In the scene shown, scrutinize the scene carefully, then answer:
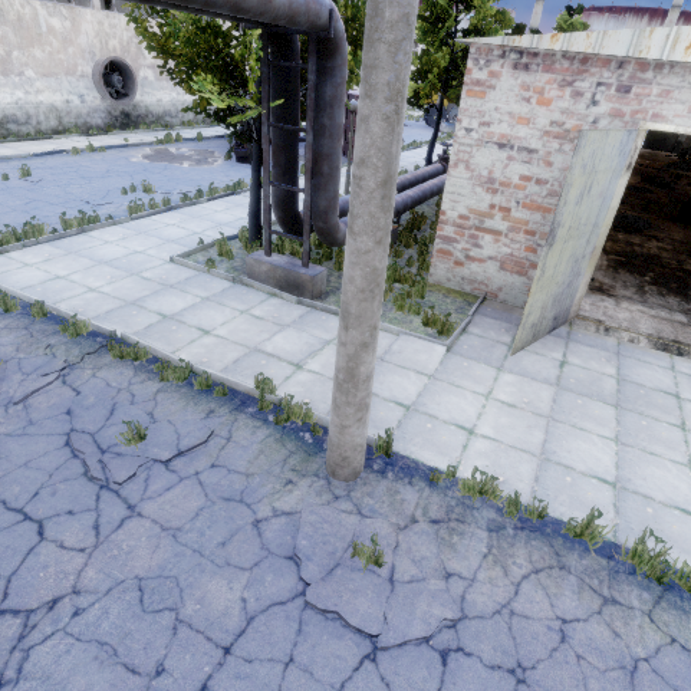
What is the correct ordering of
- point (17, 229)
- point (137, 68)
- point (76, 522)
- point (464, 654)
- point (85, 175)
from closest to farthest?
1. point (464, 654)
2. point (76, 522)
3. point (17, 229)
4. point (85, 175)
5. point (137, 68)

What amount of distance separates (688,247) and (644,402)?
11.7 m

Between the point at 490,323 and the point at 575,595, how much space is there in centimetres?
603

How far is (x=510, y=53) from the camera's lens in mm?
8678

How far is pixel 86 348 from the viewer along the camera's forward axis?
25.5 ft

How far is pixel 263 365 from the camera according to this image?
7796mm

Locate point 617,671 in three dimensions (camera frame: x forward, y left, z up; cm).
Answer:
(401, -248, -297)

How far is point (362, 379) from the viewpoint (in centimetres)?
496

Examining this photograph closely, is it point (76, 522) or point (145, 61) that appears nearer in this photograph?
point (76, 522)

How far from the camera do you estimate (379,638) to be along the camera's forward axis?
162 inches

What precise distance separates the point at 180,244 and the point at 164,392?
6.41 metres

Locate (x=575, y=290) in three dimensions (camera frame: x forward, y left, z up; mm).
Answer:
(9262, -4750, 1119)

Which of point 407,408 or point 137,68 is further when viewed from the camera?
point 137,68

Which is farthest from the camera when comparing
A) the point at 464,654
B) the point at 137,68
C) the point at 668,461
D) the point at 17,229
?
the point at 137,68

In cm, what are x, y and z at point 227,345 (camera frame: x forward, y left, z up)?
(825, 206, -1)

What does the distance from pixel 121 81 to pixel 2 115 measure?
6103 millimetres

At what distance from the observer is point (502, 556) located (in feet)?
16.3

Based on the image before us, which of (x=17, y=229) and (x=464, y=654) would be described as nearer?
(x=464, y=654)

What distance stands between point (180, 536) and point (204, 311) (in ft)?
17.1

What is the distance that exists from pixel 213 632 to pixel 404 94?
487 cm

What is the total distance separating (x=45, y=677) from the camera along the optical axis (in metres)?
3.79

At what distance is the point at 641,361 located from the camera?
888 centimetres

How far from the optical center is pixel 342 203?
40.9 ft
